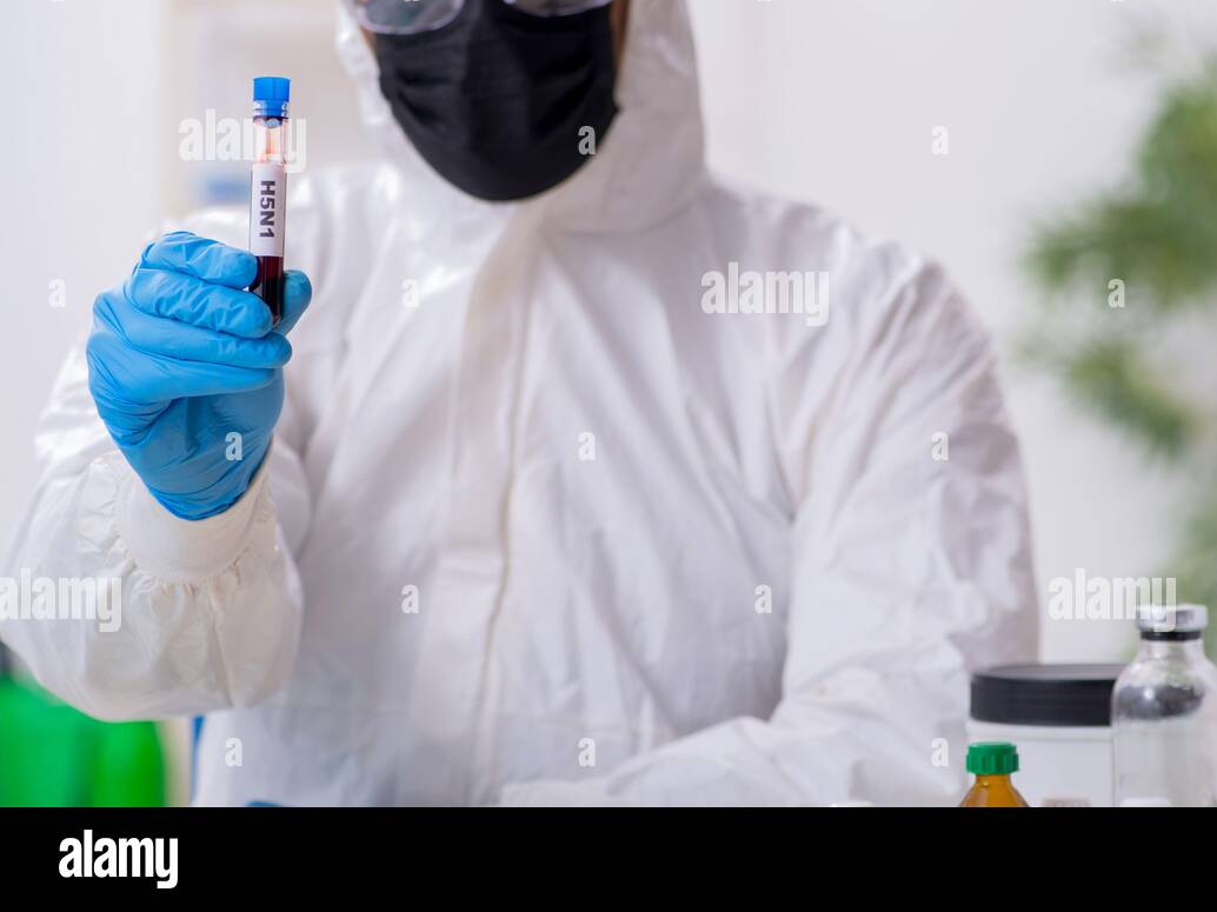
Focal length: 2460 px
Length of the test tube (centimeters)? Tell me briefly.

The longest side of the test tube is approximately 9.6 cm.

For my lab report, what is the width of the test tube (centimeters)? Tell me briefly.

The real width of the test tube is roughly 1.3 cm.

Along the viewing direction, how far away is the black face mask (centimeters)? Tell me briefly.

Looking through the camera, the black face mask is about 134.2 cm away.

